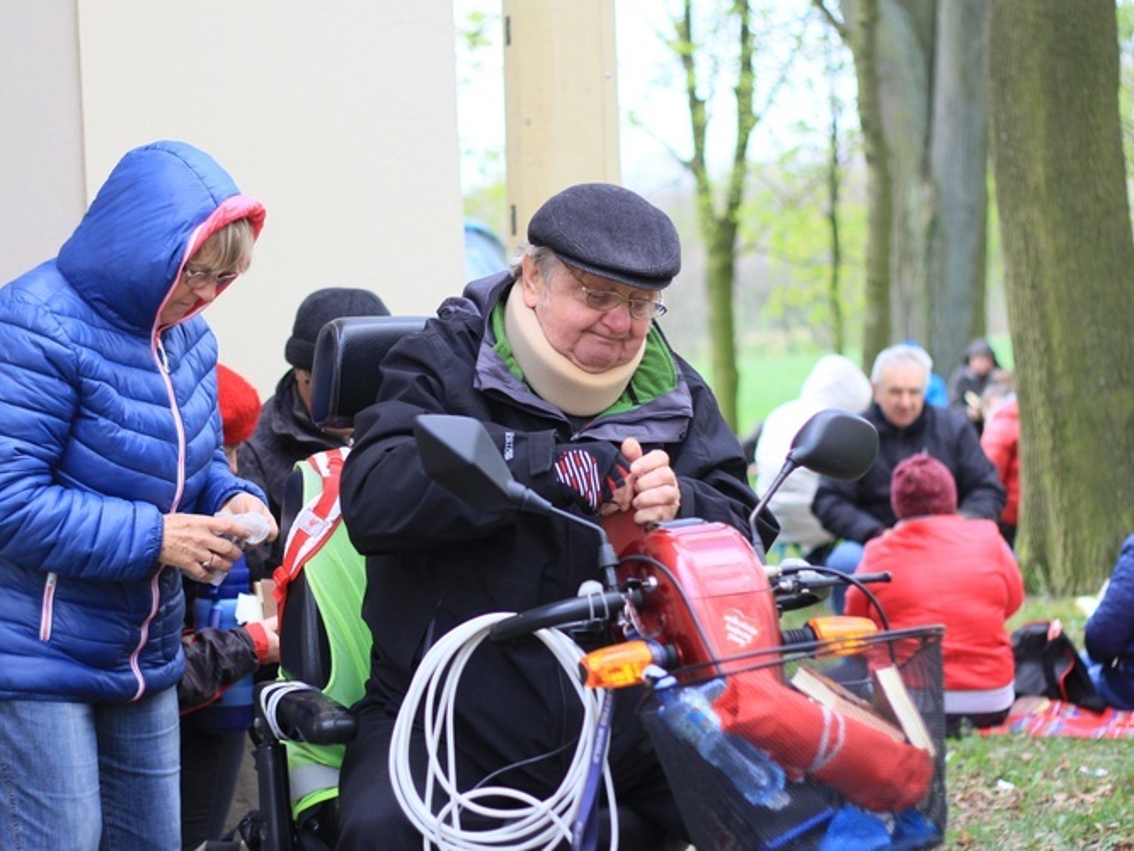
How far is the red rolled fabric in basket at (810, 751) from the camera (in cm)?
244.7
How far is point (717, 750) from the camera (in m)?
2.438
